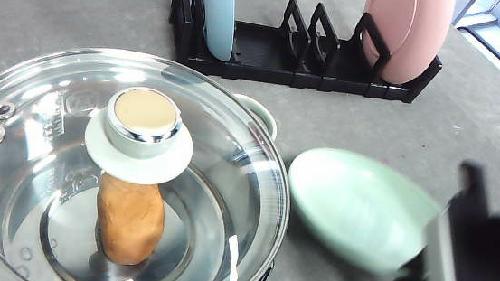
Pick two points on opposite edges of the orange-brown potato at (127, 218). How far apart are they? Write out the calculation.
Real span: about 5.3 cm
Edge pixels: (98, 218), (164, 220)
Span in pixels = sqrt((164 - 98)^2 + (220 - 218)^2) = 66 px
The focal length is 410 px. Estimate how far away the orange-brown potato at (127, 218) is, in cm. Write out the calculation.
Depth = focal length * real span / span in pixels = 410 * 5.3 / 66 = 32.9 cm
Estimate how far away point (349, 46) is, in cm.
70.6
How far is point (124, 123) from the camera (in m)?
0.250
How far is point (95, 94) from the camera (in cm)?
36.6
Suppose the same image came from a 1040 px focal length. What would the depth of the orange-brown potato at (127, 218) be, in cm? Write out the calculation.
Depth = focal length * real span / span in pixels = 1040 * 5.3 / 66 = 83.5 cm
